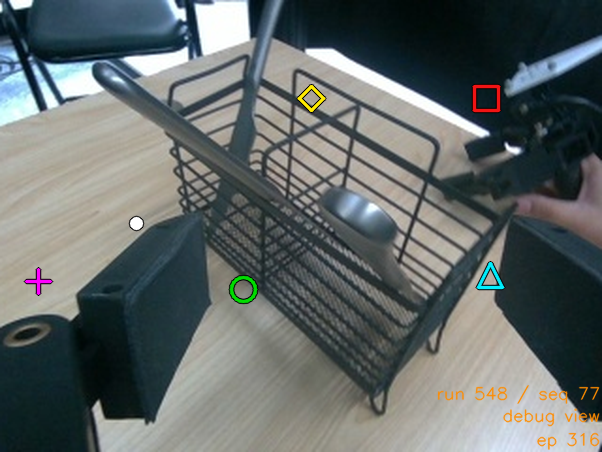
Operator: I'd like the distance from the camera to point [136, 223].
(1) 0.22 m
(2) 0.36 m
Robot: (2)
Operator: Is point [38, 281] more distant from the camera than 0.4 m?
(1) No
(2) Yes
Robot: (1)
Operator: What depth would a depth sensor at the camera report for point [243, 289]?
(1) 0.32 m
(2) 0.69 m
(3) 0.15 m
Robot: (1)
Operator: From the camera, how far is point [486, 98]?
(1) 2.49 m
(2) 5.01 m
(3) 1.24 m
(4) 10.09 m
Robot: (3)
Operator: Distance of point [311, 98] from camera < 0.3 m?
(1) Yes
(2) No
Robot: (2)
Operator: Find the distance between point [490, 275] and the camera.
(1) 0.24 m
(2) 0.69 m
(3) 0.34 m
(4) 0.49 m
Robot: (3)
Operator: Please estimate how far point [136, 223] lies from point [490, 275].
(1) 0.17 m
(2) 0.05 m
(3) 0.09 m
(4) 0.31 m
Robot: (4)
